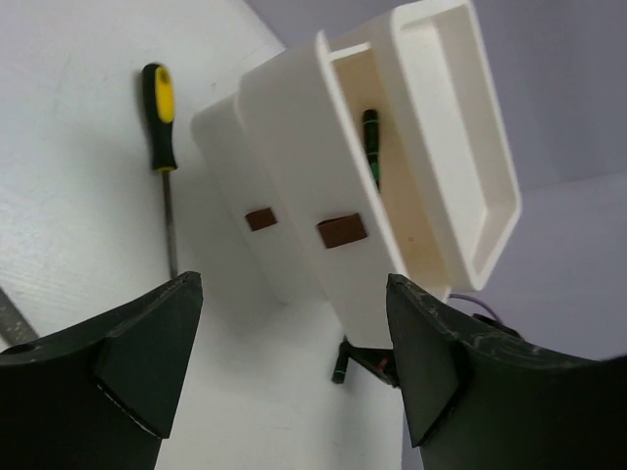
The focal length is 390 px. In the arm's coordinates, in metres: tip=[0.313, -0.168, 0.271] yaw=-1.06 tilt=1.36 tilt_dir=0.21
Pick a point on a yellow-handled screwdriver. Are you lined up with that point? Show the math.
Yellow-handled screwdriver: at (157, 107)
Going straight down, the gripper lands at: (29, 319)
Gap right in the image ≈ 0.057 m
Gap up in the image ≈ 0.211 m
Image right, in the arm's axes = (cos(yaw), sin(yaw)) = (cos(-1.06), sin(-1.06)) = (0.489, -0.872)
Image up, in the arm's axes = (-sin(yaw), cos(yaw)) = (0.872, 0.489)
Move = gap right × image right + gap up × image up = 0.057 × (0.489, -0.872) + 0.211 × (0.872, 0.489) = (0.212, 0.053) m
Target = tip + move = (0.313, -0.168) + (0.212, 0.053) = (0.525, -0.115) m
Length of the move = √(0.212² + 0.053²) = 0.219 m
Lined up (within 0.02 m)? 0.219 ≥ 0.02, so no
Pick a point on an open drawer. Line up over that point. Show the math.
Open drawer: at (304, 147)
Going straight down, the gripper lands at: (29, 319)
Gap right in the image ≈ 0.085 m
Gap up in the image ≈ 0.122 m
Image right, in the arm's axes = (cos(yaw), sin(yaw)) = (cos(-1.06), sin(-1.06)) = (0.489, -0.872)
Image up, in the arm's axes = (-sin(yaw), cos(yaw)) = (0.872, 0.489)
Move = gap right × image right + gap up × image up = 0.085 × (0.489, -0.872) + 0.122 × (0.872, 0.489) = (0.148, -0.014) m
Target = tip + move = (0.313, -0.168) + (0.148, -0.014) = (0.461, -0.182) m
Length of the move = √(0.148² + (-0.014)²) = 0.149 m
Lined up before moving (within 0.02 m)? 0.149 ≥ 0.02, so no
